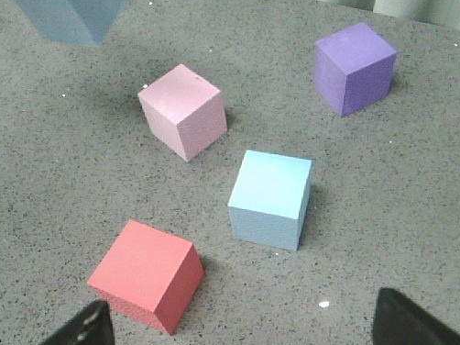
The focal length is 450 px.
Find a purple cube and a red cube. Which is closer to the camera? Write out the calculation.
Purple cube: pixel (355, 60), depth ≈ 45.1 cm
Red cube: pixel (148, 275), depth ≈ 34.4 cm
Depths: 34.4 < 45.1
Closer: red cube
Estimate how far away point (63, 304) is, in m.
0.404
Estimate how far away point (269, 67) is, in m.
0.545
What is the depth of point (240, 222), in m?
0.391
